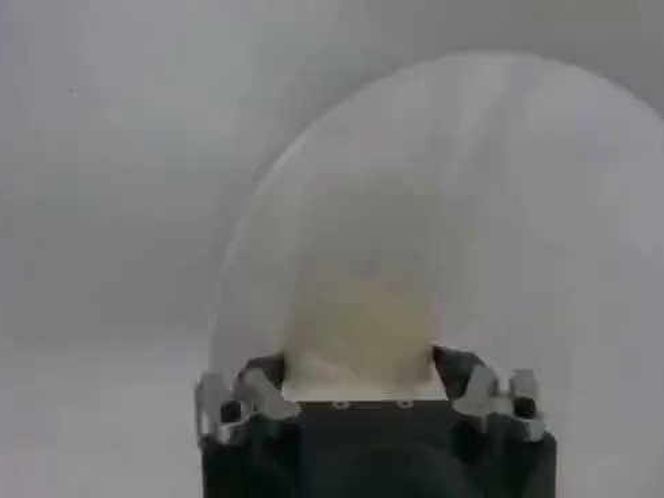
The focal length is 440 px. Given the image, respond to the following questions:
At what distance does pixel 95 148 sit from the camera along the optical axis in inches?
8.76

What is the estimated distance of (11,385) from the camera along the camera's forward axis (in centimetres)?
21.7

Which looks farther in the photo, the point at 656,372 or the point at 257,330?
the point at 656,372

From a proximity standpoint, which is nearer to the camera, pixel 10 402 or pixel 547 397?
pixel 10 402

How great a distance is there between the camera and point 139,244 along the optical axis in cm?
22.5

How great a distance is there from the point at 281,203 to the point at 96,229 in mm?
95

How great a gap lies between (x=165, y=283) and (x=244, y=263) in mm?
46

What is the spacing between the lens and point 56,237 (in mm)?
220

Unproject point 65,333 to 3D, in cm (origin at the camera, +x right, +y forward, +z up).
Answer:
(-13.3, 22.0, -4.2)

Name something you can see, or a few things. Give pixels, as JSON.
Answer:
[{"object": "baozi", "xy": [363, 325]}]

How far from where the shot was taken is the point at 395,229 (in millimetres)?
234

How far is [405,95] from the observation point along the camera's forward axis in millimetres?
219

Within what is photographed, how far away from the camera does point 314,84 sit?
9.36 inches

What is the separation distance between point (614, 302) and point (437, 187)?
13.3cm

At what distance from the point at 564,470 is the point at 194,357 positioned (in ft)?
0.74

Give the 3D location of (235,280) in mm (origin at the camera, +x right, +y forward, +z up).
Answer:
(-46, 213, -15)

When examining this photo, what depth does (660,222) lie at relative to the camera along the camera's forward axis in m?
0.25
